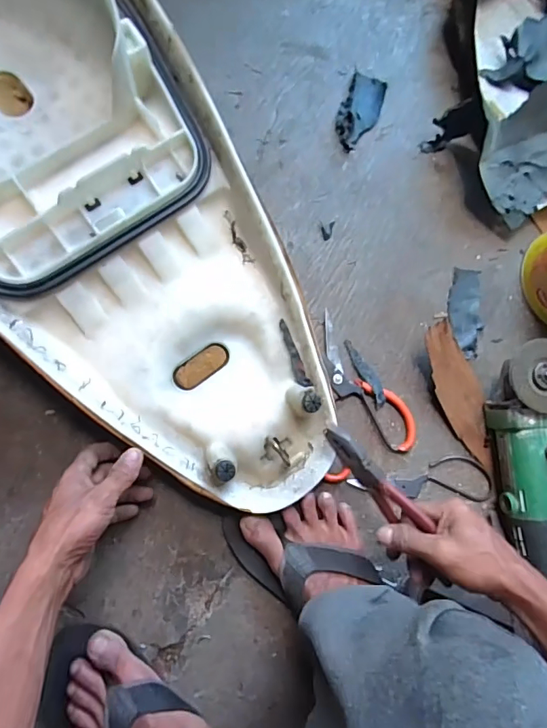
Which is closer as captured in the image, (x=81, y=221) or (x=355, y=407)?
(x=81, y=221)

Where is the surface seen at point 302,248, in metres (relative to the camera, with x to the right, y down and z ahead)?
(0.036, -0.145, 0.608)

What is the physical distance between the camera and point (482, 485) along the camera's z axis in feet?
1.959

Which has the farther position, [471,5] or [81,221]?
[471,5]

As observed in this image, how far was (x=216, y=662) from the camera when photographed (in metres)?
0.536

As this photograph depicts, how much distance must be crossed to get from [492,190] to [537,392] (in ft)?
0.863

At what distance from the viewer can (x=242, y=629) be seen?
1.783 feet

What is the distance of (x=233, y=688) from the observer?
0.535m

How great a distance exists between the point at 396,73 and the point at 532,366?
41.9 cm

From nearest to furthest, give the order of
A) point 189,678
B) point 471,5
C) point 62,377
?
1. point 62,377
2. point 189,678
3. point 471,5

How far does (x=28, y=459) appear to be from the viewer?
1.755 ft

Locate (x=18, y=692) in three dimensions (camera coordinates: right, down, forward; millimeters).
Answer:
(-183, 237, 349)

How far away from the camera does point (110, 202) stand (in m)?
0.510

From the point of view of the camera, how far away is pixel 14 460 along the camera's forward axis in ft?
1.754

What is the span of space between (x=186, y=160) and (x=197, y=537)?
1.376ft

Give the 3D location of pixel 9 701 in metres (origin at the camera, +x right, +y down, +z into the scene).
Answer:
(-0.186, 0.237, 0.341)

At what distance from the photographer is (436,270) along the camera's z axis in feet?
2.057

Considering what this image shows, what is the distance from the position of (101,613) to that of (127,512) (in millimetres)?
114

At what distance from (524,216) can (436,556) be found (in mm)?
441

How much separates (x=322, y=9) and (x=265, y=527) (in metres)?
0.666

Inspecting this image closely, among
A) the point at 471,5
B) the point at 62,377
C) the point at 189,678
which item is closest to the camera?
the point at 62,377

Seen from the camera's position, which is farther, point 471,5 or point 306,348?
point 471,5

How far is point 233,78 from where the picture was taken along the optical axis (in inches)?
24.30
